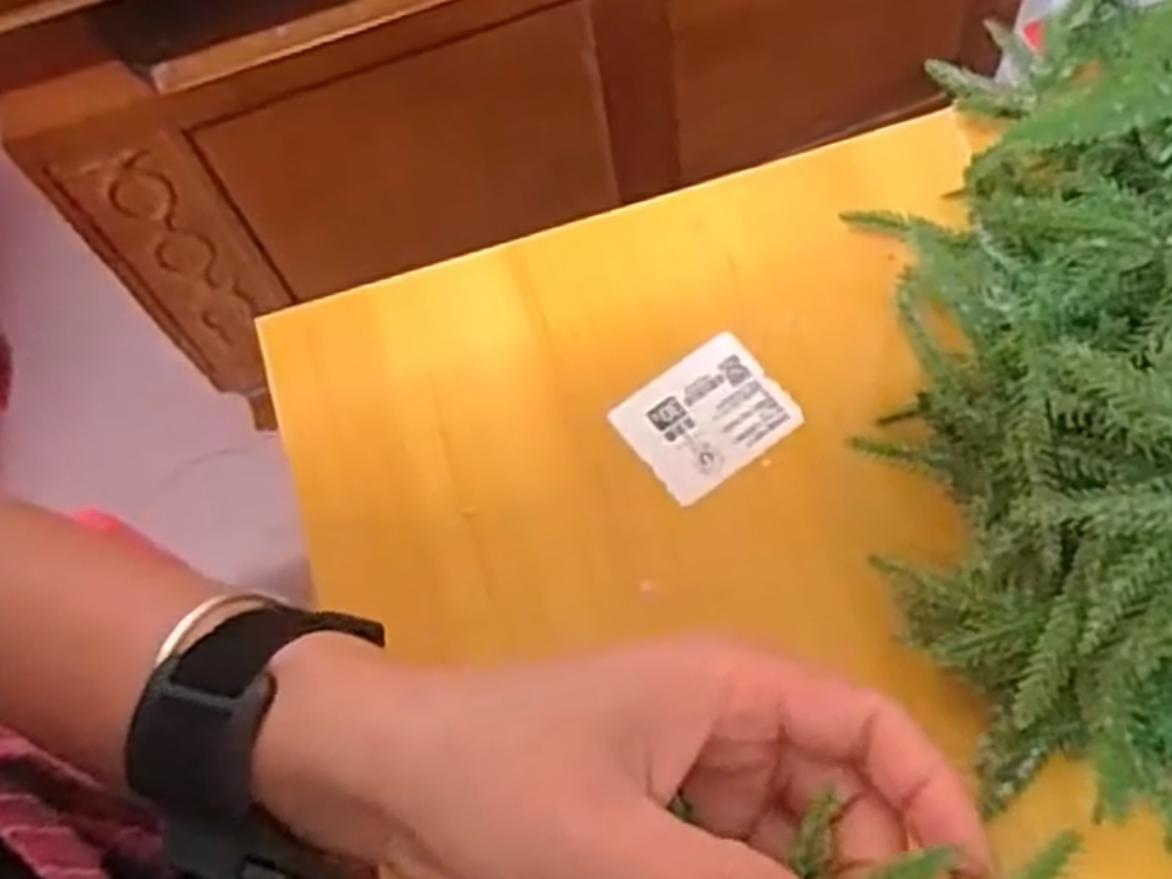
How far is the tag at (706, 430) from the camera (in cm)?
43.9
